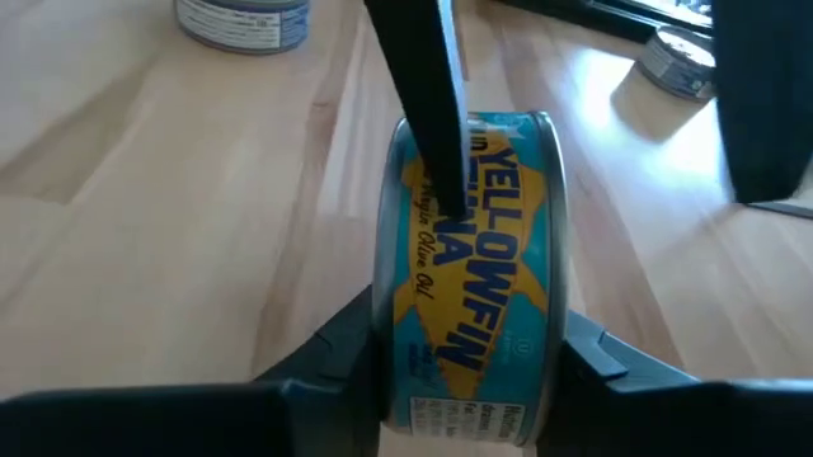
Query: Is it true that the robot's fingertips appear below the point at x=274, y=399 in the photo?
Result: no
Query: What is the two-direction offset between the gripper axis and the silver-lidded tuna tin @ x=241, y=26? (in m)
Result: left: 0.113 / up: 0.083
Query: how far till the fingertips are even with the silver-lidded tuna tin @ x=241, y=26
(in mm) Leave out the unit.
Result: 173
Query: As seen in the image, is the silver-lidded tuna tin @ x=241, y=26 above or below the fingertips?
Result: above
